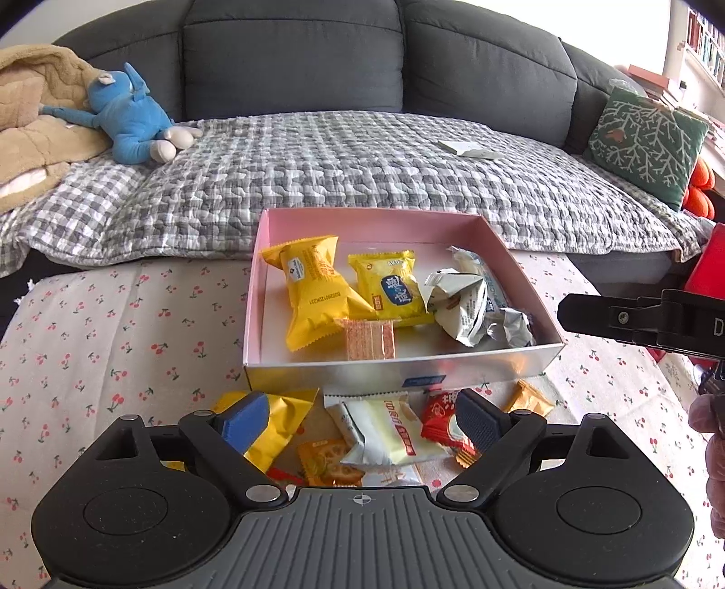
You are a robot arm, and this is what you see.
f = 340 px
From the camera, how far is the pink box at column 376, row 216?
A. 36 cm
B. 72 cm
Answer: A
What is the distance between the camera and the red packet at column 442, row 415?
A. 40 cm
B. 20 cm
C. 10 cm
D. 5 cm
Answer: B
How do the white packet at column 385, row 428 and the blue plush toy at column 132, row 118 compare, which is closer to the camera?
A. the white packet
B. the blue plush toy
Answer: A
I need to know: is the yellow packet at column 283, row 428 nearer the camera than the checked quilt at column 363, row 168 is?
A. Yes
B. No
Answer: A
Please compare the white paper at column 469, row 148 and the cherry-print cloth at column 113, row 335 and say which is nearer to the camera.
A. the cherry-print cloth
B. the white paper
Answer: A
